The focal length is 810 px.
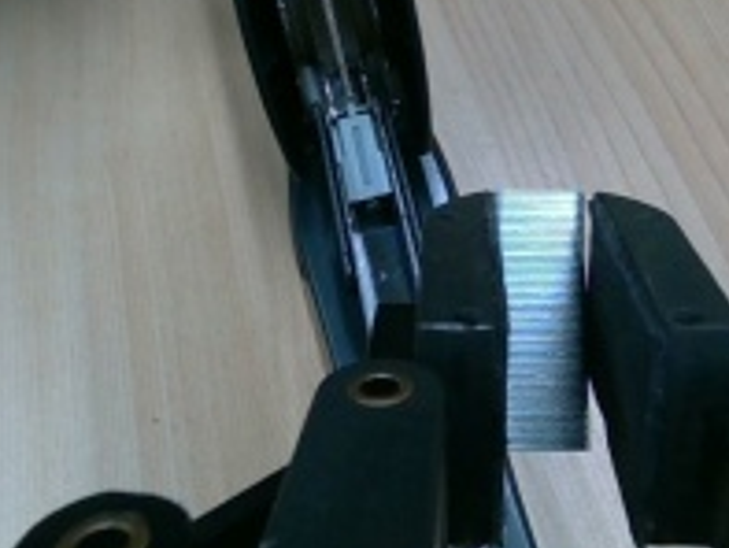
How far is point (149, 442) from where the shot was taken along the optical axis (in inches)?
9.67

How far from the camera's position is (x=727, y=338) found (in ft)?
0.229

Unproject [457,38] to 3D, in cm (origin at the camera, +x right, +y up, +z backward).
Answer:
(3.5, 8.9, -29.8)

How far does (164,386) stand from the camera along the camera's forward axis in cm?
25.2

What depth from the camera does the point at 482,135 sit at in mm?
277

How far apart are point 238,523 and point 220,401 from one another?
0.182m

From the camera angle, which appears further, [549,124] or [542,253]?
[549,124]

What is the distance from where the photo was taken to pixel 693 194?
0.254m

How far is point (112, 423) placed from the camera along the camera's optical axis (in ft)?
0.819

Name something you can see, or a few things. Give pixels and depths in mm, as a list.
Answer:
- stapler (327,68): 238 mm

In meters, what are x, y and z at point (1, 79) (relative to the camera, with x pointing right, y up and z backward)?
(-0.135, 0.074, -0.318)

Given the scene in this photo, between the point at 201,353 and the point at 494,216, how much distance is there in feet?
0.566

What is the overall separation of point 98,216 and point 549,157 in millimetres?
154

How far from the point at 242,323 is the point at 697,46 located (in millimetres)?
190

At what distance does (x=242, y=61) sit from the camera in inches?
12.09

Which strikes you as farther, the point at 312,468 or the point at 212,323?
the point at 212,323

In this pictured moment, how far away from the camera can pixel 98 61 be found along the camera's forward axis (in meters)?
0.317

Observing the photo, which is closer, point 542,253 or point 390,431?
point 390,431
